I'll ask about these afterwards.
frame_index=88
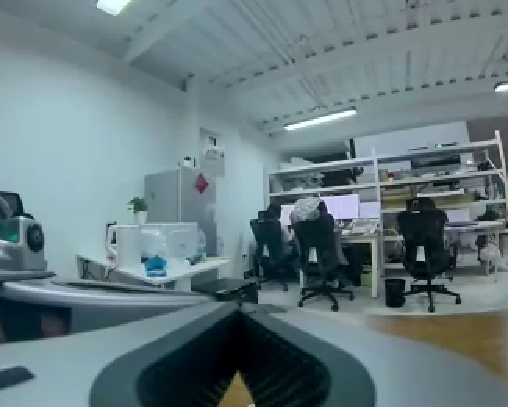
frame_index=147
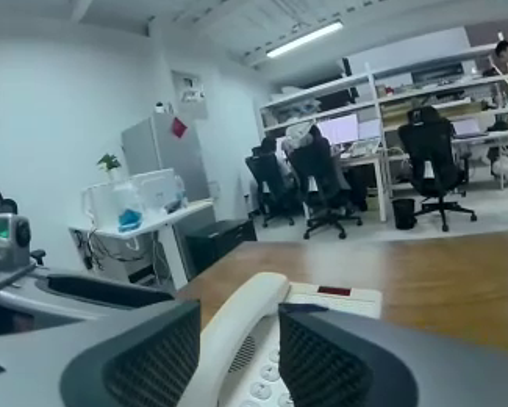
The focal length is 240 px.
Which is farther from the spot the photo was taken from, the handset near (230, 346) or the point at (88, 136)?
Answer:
The point at (88, 136).
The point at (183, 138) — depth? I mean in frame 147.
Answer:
About 1.96 m.
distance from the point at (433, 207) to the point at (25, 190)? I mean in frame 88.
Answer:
About 3.51 m.
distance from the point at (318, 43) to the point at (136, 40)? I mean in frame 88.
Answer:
About 1.93 m.
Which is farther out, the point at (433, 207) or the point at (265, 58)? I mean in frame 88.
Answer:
The point at (265, 58).
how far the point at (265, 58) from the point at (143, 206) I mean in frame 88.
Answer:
About 2.21 m.
